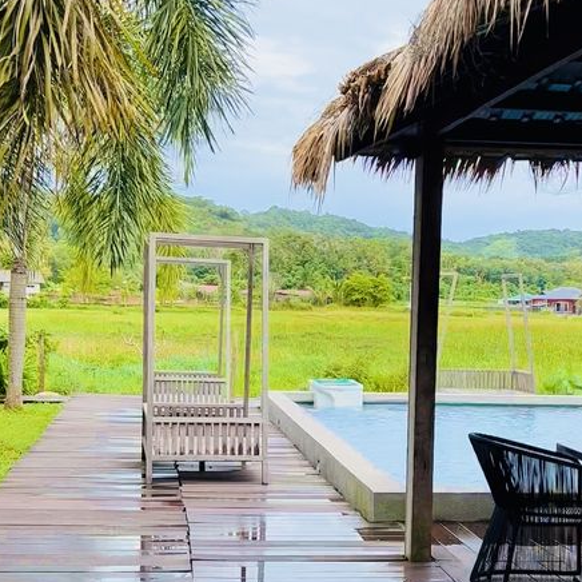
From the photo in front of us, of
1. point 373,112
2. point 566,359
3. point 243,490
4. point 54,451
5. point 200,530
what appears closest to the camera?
point 373,112

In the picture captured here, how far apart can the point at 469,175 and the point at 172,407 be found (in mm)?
3194

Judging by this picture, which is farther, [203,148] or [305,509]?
[203,148]

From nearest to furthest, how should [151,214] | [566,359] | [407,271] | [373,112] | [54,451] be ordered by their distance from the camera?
[373,112] → [54,451] → [151,214] → [566,359] → [407,271]

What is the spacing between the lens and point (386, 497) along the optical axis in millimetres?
6519

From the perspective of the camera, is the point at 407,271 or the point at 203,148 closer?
the point at 203,148

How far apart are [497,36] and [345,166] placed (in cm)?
220

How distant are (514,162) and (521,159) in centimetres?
9

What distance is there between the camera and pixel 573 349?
66.8 ft

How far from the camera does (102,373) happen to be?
1792 centimetres

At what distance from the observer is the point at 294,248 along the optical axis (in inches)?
994

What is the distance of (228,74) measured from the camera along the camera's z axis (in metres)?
9.20

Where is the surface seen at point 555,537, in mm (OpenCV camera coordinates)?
(1188, 1103, 4822)

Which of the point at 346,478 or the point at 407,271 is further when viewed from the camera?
the point at 407,271

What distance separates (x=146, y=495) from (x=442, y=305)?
14834 mm

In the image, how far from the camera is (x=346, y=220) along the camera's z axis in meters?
27.4

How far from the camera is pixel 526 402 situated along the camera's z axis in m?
13.5

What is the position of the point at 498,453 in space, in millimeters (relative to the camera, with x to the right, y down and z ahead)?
(920, 718, 4757)

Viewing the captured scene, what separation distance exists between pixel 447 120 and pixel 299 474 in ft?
13.2

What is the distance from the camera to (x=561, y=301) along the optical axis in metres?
21.4

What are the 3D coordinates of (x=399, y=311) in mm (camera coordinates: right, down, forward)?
(2344, 444, 23056)

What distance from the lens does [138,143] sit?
33.7 feet

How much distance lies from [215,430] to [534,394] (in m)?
7.25
